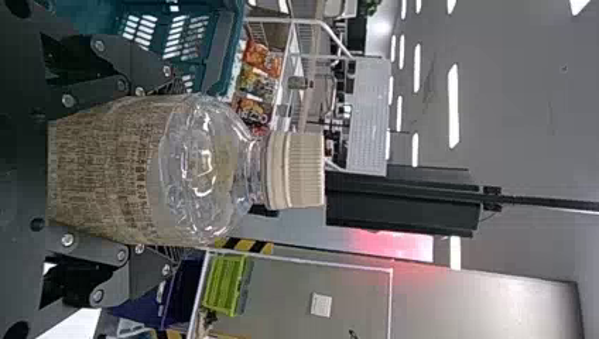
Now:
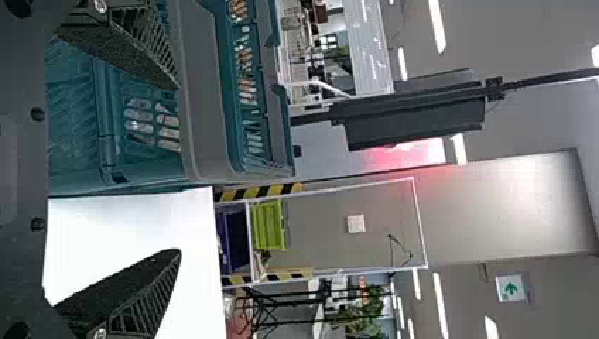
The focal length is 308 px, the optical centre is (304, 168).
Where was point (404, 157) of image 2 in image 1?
[390, 245]
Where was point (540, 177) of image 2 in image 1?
[536, 305]
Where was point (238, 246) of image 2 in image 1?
[181, 299]
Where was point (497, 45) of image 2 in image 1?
[507, 155]
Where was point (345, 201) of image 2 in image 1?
[316, 277]
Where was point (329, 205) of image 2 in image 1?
[298, 277]
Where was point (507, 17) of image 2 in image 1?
[520, 130]
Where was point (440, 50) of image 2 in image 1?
[451, 145]
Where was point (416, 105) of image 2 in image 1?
[405, 194]
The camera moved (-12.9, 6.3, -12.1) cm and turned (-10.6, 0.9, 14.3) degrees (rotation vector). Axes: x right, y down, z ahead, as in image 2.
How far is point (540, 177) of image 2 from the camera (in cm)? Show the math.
In image 1: (536, 305)
Lens distortion: small
Corrected for the turn = (536, 305) rotated by (10.6, -0.9, -14.3) degrees = (537, 185)
Parallax in y = 185 - 177 = 8 px, too small to triangulate
Depth ≈ 209.1 cm
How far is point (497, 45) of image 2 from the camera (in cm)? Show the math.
In image 1: (507, 155)
Lens distortion: small
Corrected for the turn = (507, 155) rotated by (10.6, -0.9, -14.3) degrees = (491, 46)
Parallax in x = 491 - 497 = -6 px, too small to triangulate
Depth ≈ 288.0 cm
